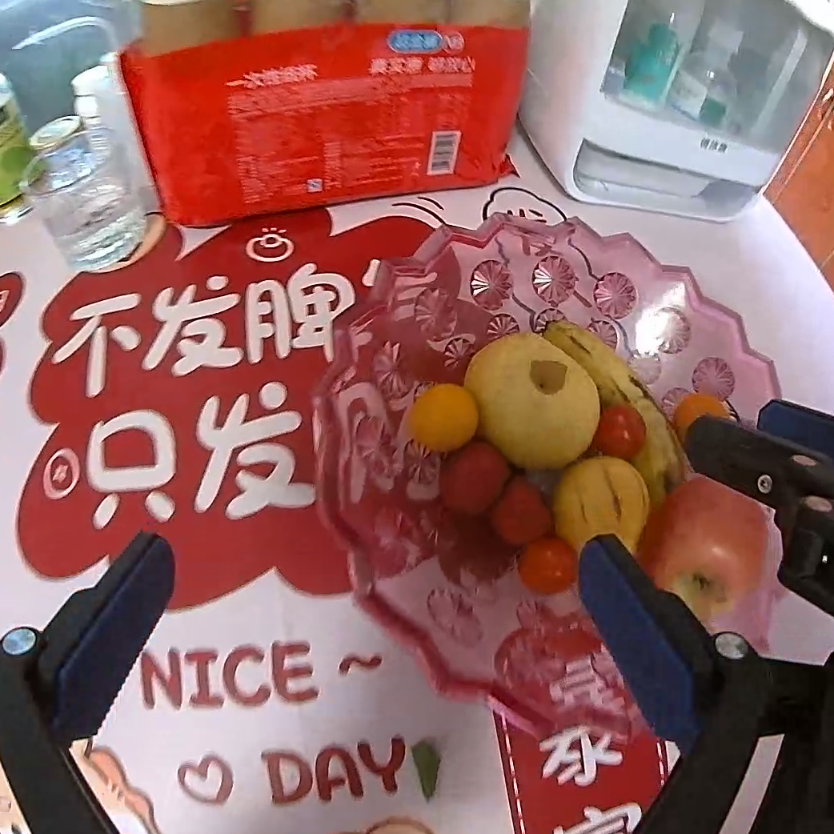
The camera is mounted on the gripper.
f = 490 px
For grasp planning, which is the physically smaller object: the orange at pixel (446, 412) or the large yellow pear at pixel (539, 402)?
orange

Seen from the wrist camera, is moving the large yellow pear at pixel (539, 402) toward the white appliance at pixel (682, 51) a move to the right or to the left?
right

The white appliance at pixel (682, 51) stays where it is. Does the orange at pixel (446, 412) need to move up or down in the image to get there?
up

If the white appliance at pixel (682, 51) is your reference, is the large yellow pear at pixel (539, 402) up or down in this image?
down

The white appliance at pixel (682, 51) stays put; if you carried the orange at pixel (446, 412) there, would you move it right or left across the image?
right

